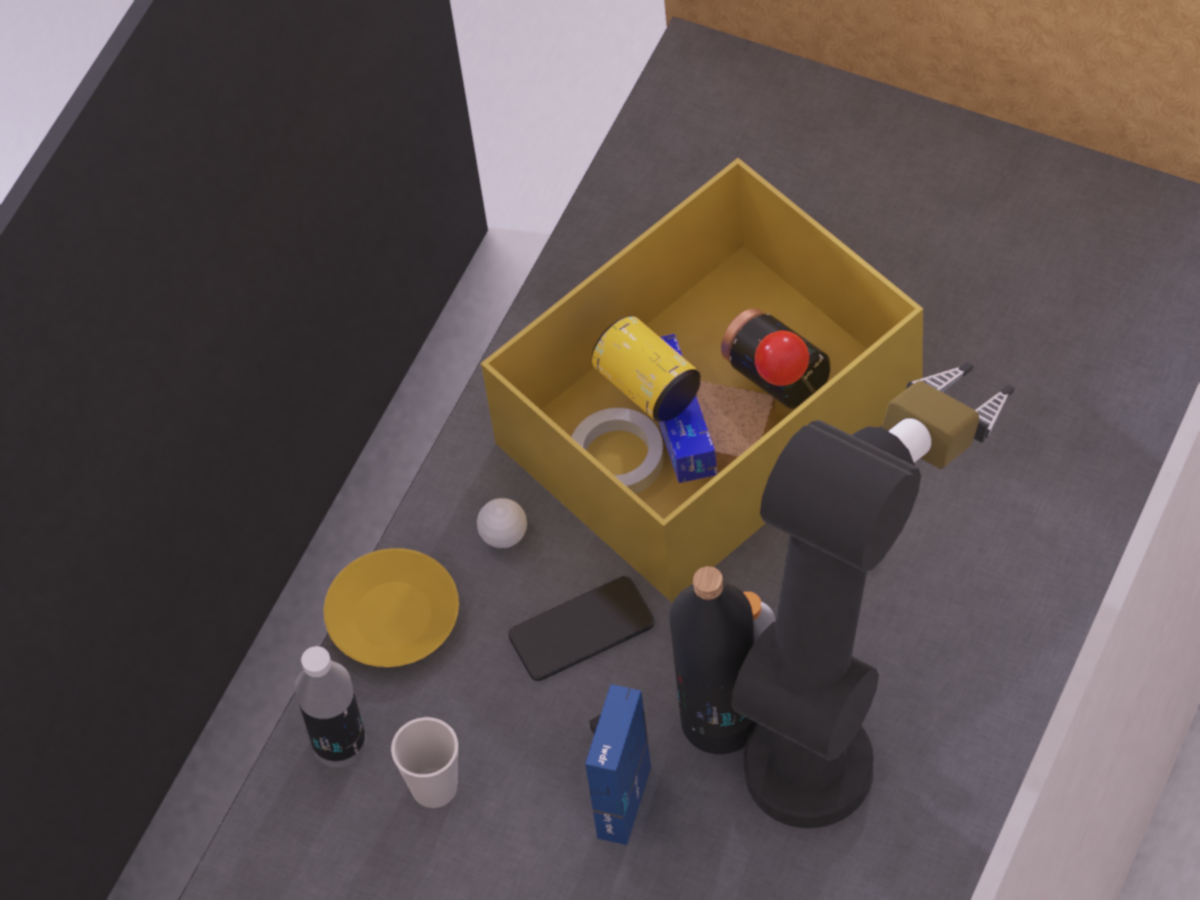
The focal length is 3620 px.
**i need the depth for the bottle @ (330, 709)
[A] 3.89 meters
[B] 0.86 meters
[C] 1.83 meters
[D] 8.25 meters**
[A] 3.89 meters

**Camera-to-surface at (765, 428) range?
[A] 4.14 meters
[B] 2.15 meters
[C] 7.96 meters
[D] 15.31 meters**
[A] 4.14 meters

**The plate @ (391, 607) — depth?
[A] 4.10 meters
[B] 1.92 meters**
[A] 4.10 meters

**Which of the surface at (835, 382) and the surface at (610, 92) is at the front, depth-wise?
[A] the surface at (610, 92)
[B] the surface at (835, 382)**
[B] the surface at (835, 382)

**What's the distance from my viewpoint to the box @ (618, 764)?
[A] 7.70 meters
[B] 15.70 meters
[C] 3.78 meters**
[C] 3.78 meters

